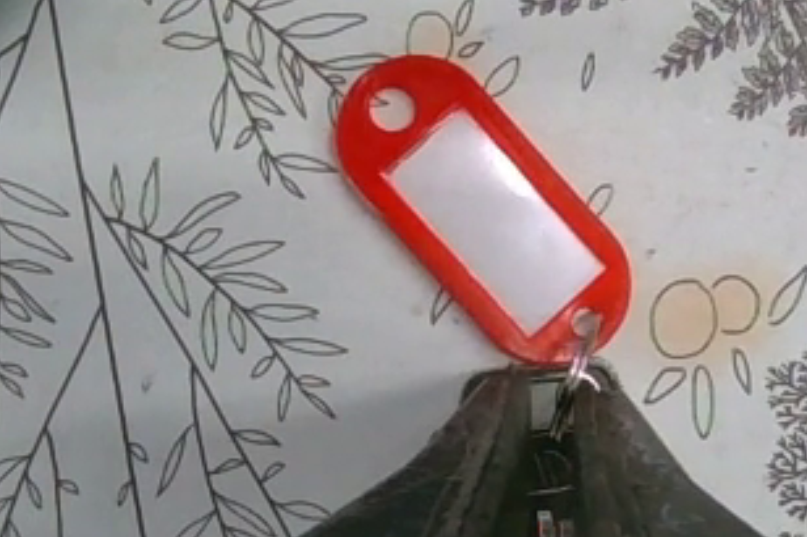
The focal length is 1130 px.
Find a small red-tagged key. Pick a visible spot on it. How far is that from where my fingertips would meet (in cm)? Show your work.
Where the fingertips would meet: at (541, 418), depth ~ 14.9 cm
Small red-tagged key: at (493, 223), depth ~ 15.5 cm
Forward = object depth - fingertip depth = 15.5 - 14.9 = 0.6 cm
Right of the fingertips ~ -0.7 cm
Down from the fingertips ~ -2.6 cm
Distance = sqrt(forward**2 + right**2 + down**2) = sqrt(0.6**2 + (-0.7)**2 + (-2.6)**2) = 2.8 cm
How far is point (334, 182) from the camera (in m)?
0.154
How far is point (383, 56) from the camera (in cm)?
15.4
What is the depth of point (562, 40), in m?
0.157
